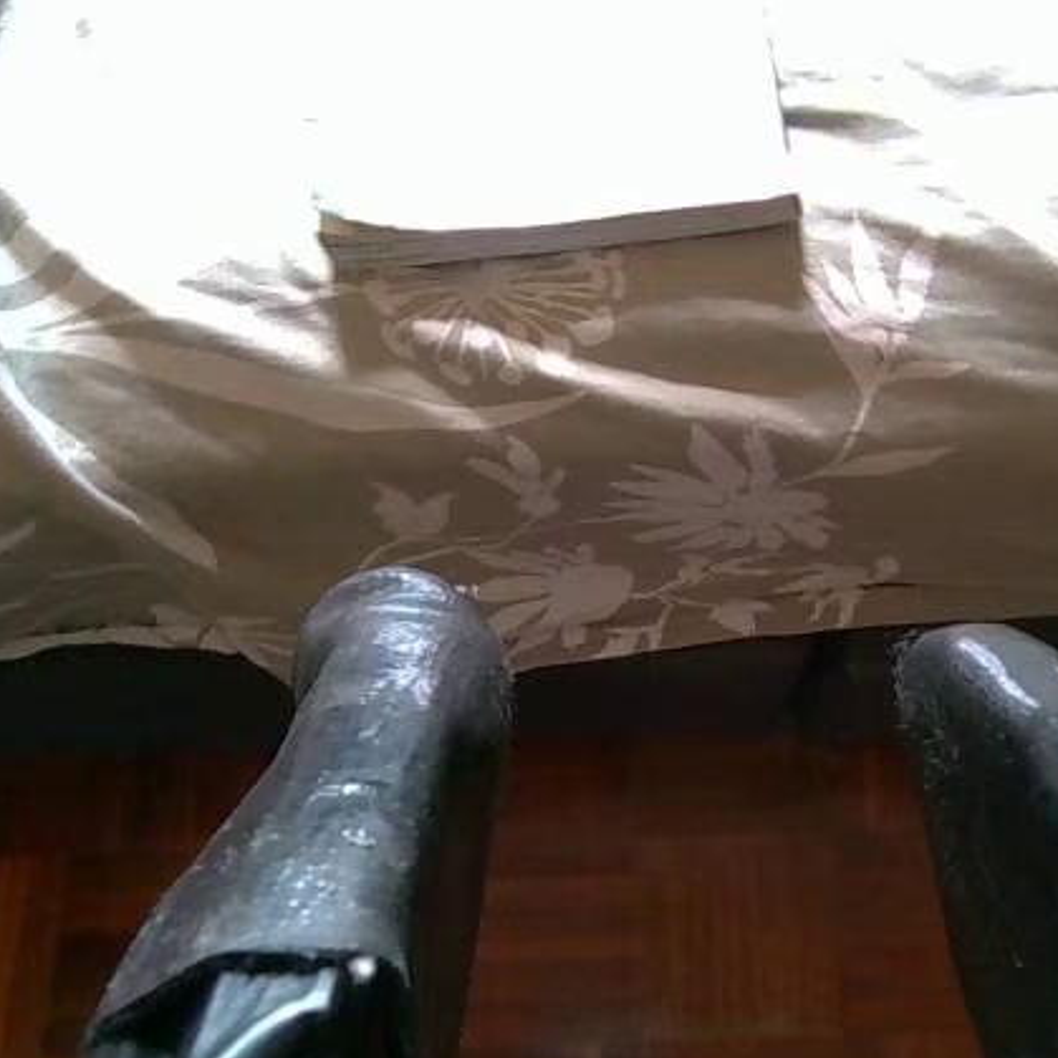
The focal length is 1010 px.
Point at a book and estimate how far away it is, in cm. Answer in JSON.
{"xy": [488, 124], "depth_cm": 29.2}
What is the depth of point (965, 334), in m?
0.305
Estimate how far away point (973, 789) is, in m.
0.085
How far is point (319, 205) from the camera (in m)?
0.290
